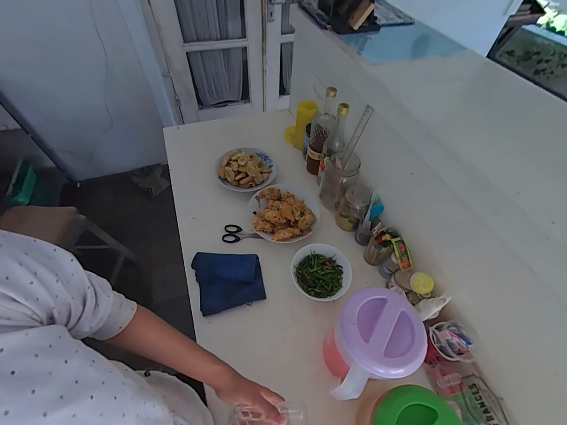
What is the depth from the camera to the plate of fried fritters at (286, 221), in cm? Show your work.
Edge pixels: (249, 208), (318, 208)
True span parallel to the image plane ≈ 19.8 cm
Span in the image = 318 − 249 = 69 px
Focal length ≈ 260 px
Depth = focal length × true span ÷ span in the image = 260 × 19.8 ÷ 69 = 74.6 cm
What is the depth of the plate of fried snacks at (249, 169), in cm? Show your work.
Edge pixels: (215, 168), (275, 168)
True span parallel to the image plane ≈ 19.3 cm
Span in the image = 275 − 215 = 60 px
Depth = focal length × true span ÷ span in the image = 260 × 19.3 ÷ 60 = 83.6 cm
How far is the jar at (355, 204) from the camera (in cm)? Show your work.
Edge pixels: (365, 185), (339, 228)
True span parallel to the image plane ≈ 13.8 cm
Span in the image = √((365 − 339)² + (228 − 185)²) = 50 px
Depth = focal length × true span ÷ span in the image = 260 × 13.8 ÷ 50 = 71.8 cm
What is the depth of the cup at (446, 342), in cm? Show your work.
Edge pixels: (428, 342), (472, 342)
True span parallel to the image plane ≈ 9.0 cm
Span in the image = 472 − 428 = 44 px
Depth = focal length × true span ÷ span in the image = 260 × 9.0 ÷ 44 = 53.2 cm
